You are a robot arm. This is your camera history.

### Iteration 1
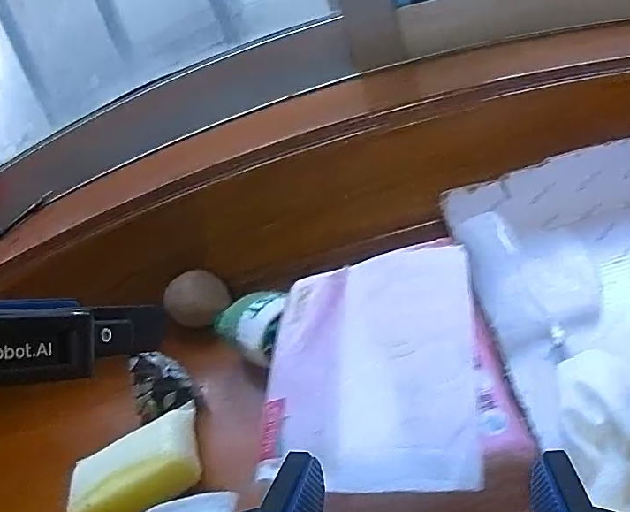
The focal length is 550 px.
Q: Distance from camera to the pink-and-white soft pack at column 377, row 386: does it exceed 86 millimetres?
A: Yes.
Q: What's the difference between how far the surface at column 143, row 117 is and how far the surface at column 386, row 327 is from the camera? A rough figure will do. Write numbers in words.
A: Two hundred forty-eight millimetres.
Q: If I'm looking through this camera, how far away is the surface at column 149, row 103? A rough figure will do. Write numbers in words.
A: Four hundred seventy-four millimetres.

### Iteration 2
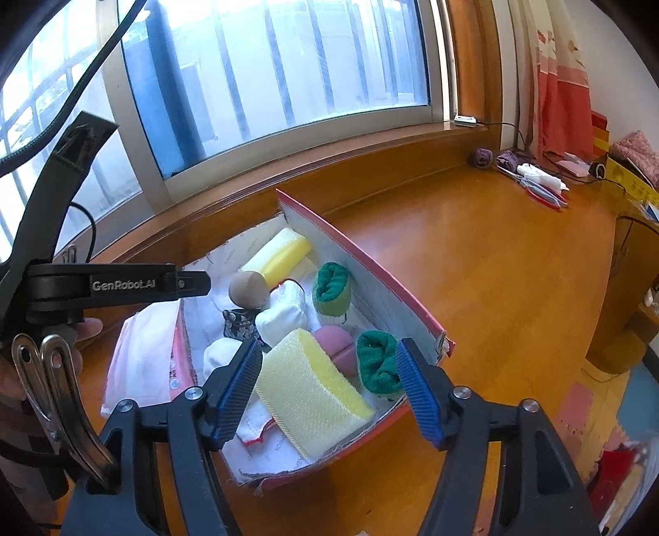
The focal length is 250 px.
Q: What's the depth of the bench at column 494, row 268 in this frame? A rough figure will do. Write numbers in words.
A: Two hundred seventy-six millimetres.
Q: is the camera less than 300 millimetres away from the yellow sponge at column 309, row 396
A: Yes.
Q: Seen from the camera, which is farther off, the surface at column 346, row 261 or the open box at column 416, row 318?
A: The surface at column 346, row 261.
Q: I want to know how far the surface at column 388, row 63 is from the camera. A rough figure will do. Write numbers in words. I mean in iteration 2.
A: Four hundred twenty-nine millimetres.
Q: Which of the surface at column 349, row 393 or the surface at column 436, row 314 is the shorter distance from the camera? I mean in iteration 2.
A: The surface at column 349, row 393.
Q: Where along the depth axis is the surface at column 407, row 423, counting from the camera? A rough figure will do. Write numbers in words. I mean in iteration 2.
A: One hundred seventy-three millimetres.
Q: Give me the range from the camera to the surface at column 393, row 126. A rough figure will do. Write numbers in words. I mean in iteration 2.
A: Five hundred four millimetres.
